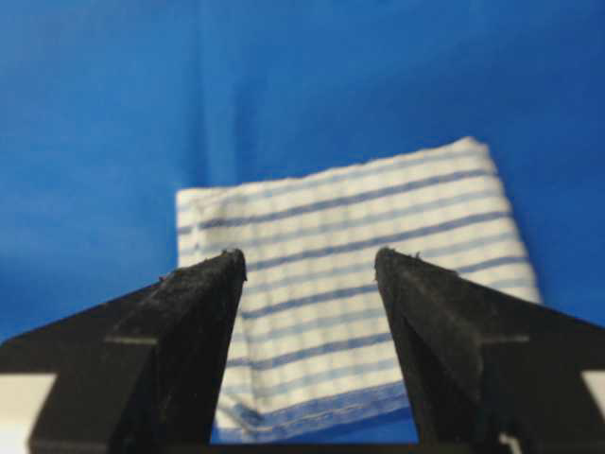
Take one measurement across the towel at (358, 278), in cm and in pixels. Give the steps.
True size: about 14.2 cm
Edges: (333, 169), (389, 410)
Size in pixels = sqrt((389 - 333)^2 + (410 - 169)^2) = 247 px
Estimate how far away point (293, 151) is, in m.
0.378
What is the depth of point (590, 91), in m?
0.376
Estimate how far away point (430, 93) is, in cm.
38.8
